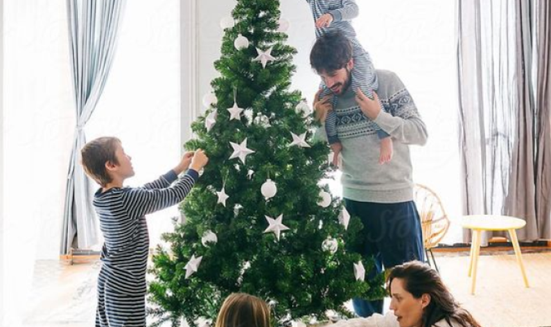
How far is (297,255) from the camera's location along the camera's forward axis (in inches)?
105

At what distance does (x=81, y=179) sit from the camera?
5.10m

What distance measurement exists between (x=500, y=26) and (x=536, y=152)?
0.94m

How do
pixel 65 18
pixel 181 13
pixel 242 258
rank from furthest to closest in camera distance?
1. pixel 65 18
2. pixel 181 13
3. pixel 242 258

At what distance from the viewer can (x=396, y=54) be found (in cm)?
528

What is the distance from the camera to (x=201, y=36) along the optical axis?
3730mm

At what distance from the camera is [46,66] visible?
5.28 m

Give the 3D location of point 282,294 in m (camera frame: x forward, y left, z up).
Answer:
(2.66, -0.02, -0.46)

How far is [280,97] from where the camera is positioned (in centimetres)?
267

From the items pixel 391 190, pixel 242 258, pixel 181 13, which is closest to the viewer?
pixel 242 258

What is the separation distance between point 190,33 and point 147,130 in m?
1.62

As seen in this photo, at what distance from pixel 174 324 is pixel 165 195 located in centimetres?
48

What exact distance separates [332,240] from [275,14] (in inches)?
32.2

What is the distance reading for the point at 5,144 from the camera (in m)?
3.81

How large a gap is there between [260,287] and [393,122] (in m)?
0.90

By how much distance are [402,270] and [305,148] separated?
0.63m

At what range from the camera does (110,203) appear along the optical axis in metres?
2.82

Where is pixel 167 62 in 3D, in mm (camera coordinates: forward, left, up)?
(5243, 740, 690)

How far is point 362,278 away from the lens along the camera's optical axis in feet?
8.87

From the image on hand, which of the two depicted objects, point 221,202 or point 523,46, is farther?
point 523,46

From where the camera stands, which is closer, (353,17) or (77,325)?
(353,17)

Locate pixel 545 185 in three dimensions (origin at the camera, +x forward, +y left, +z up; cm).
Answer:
(559, -196, -16)

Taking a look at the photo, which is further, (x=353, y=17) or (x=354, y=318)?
(x=353, y=17)
